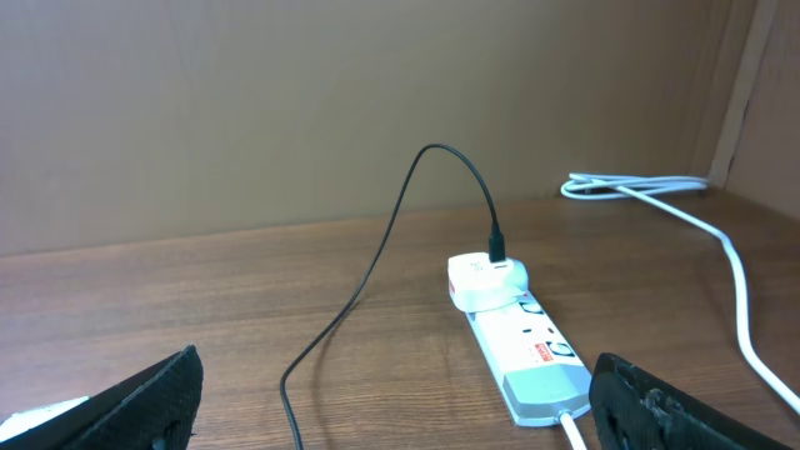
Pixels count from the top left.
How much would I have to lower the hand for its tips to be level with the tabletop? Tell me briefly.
The tool tip's height over the tabletop is 0.187 m.

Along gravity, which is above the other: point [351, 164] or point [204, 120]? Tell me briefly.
Of point [351, 164] and point [204, 120], point [204, 120] is higher.

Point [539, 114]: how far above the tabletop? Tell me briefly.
Point [539, 114] is 0.130 m above the tabletop.

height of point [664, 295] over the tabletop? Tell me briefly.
Measured up from the tabletop, point [664, 295] is at 0.000 m.

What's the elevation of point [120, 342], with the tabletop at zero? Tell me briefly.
Measured up from the tabletop, point [120, 342] is at 0.000 m.

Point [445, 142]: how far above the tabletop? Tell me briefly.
Point [445, 142] is 0.103 m above the tabletop.

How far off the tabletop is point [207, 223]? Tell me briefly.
Measured up from the tabletop, point [207, 223] is at 0.016 m.

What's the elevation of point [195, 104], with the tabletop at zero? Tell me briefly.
Relative to the tabletop, the height of point [195, 104] is 0.192 m.

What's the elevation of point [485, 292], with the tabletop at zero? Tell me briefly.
Measured up from the tabletop, point [485, 292] is at 0.047 m.

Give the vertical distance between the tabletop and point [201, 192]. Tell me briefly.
Relative to the tabletop, the height of point [201, 192] is 0.067 m.

